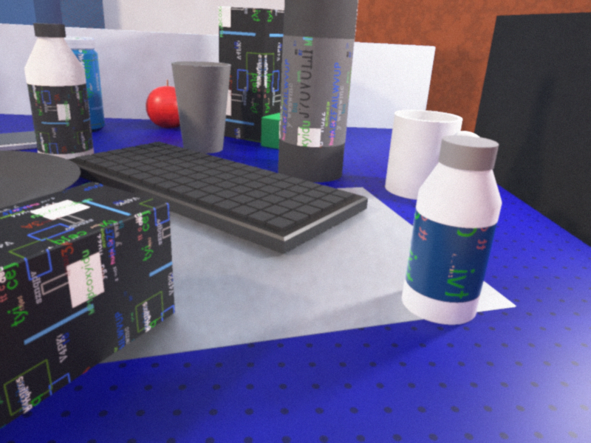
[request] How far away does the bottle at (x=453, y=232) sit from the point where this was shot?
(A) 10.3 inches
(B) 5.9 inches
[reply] A
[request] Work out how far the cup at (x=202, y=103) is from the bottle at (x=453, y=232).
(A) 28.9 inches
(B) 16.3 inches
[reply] B
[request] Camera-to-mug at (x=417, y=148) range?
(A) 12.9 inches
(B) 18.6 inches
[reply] B
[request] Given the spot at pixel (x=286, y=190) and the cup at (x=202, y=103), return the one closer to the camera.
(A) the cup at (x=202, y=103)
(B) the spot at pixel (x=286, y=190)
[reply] B
